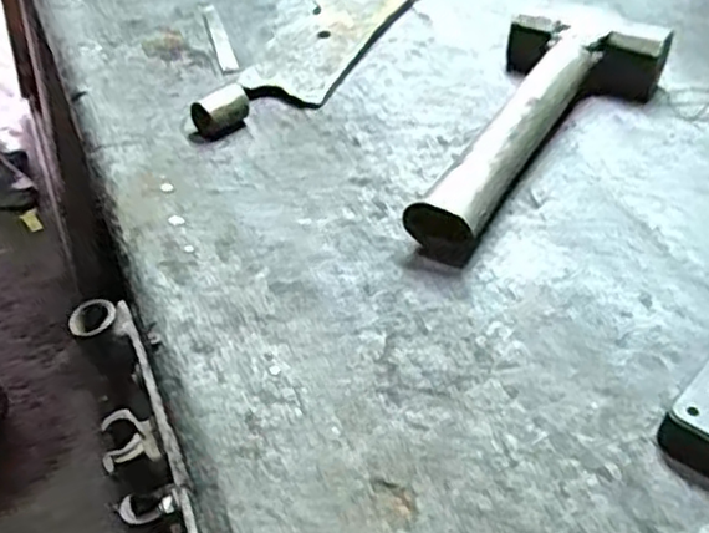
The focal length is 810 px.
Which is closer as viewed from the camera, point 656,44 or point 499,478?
point 499,478

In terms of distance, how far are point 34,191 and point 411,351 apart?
5.615ft

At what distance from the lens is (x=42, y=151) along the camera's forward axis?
2.05m

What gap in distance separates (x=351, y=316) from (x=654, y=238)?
0.19 m

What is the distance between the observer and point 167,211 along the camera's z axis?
0.48 meters

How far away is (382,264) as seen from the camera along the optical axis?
18.04 inches

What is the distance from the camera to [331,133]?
22.20 inches

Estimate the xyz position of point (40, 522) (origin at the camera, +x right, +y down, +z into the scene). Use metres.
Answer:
(-0.512, 0.417, 1.268)

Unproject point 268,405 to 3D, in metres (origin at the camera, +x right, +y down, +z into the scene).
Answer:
(-0.040, 0.064, 0.365)

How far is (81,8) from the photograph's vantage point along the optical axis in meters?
0.70

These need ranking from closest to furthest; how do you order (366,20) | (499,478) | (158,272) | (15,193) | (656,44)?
(499,478) → (158,272) → (656,44) → (366,20) → (15,193)

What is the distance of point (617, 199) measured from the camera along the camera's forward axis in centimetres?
50.9

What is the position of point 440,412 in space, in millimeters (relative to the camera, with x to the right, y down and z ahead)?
(40, 69, 371)

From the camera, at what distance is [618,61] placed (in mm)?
596

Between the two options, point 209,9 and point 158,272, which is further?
point 209,9

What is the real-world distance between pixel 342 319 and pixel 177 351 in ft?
0.28

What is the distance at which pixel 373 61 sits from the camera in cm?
63.6

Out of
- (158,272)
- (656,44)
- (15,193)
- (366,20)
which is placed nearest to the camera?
(158,272)

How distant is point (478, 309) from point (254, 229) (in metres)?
0.14

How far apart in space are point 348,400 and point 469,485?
0.07m

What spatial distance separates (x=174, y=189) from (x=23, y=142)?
1.82 metres

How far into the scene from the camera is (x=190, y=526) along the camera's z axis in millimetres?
327

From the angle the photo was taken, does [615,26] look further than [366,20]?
No
